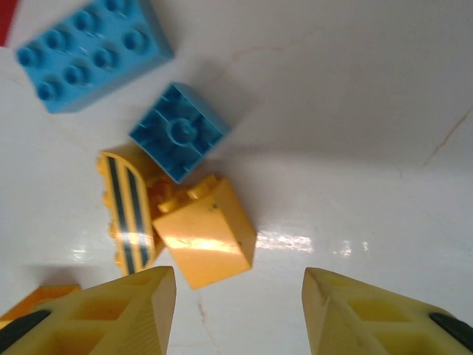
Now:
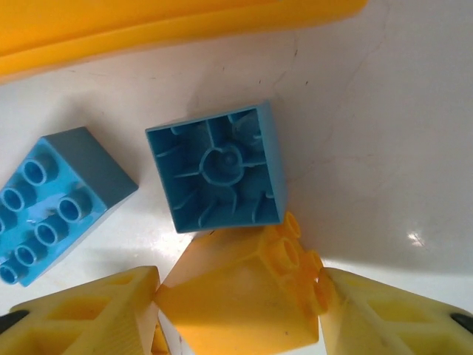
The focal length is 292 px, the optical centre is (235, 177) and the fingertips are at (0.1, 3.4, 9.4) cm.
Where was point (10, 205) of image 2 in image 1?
[78, 27]
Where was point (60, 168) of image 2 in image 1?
[133, 10]
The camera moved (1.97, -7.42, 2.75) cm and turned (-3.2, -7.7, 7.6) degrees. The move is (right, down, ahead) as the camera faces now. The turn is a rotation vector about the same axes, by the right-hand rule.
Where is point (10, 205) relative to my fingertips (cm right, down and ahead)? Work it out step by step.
In image 1: (78, 27)
Lens distortion: small
Corrected for the turn = (78, 27) rotated by (3.2, 7.7, -7.6) degrees = (104, 35)
Disparity in y = 35 - 205 = -170 px
Pixels from centre = 35 - 177 = -142 px
Depth = (focal length * move down - pixels from centre * move ahead) / disparity = (292 * (-7.42) - (-142) * 2.75) / (-170) = (-2166.64 - (-390.5)) / (-170) = -1776.14 / (-170) = 10.4 cm
Right of the camera = (x - centre x) * depth / focal length = (10 - 235) * 10.4 / 292 = -8.0 cm
Down from the camera = (y - centre y) * depth / focal length = (205 - 177) * 10.4 / 292 = 1.0 cm
From the fingertips = (right, down, depth) - fingertips = (-8.0, 1.0, 10.4) - (0.1, 3.4, 9.4) = (-8.1, -2.4, 1.0) cm
Would the fingertips close on that exact spot? no
